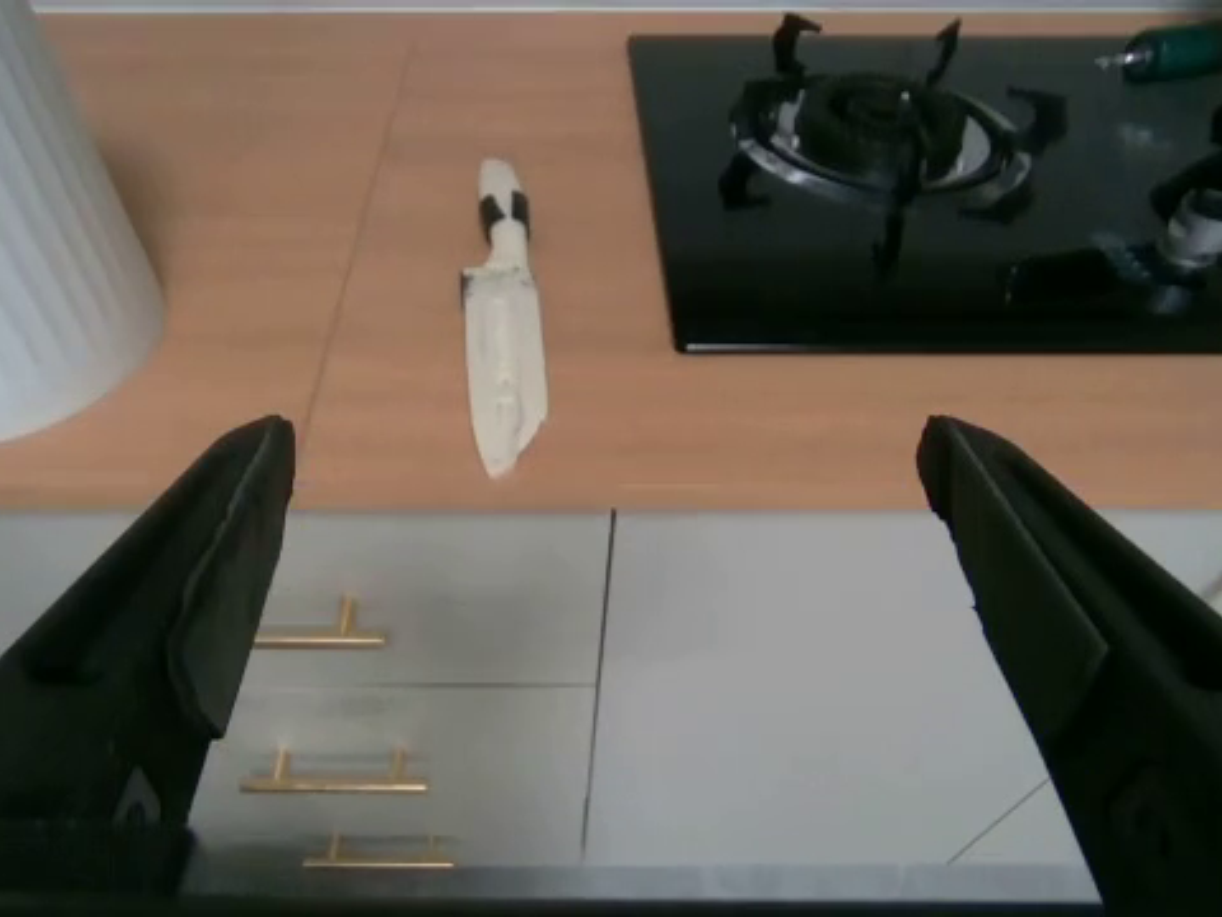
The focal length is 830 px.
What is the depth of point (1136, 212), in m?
0.566
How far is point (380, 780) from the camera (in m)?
0.751
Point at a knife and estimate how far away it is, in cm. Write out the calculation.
Position in the image: (500, 294)
Endpoints: (468, 320), (539, 314)
Span in pixels = √((539 - 468)² + (320 - 314)²) = 71 px
Real span ≈ 4.0 cm
Depth = focal length · real span / span in pixels = 830 · 4.0 / 71 = 46.8 cm
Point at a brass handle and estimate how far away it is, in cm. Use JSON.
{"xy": [342, 638], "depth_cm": 50.5}
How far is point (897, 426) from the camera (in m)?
0.441
